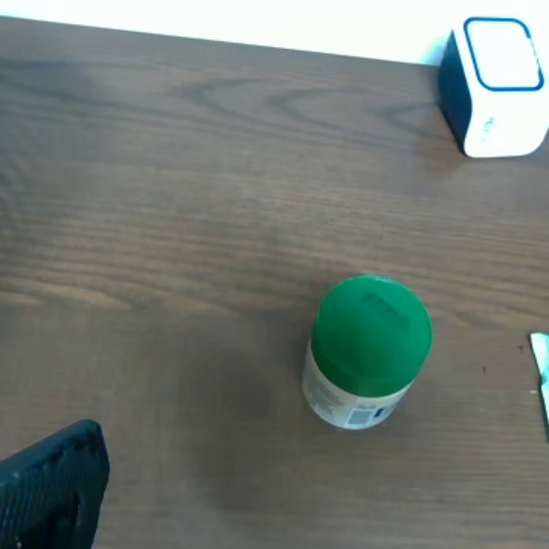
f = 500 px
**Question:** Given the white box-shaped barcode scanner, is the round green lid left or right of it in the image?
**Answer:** left

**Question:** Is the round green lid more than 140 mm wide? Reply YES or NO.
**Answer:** NO

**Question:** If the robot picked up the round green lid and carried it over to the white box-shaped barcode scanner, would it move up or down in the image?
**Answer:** up

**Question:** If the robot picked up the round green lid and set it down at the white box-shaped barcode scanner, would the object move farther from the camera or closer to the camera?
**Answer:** farther

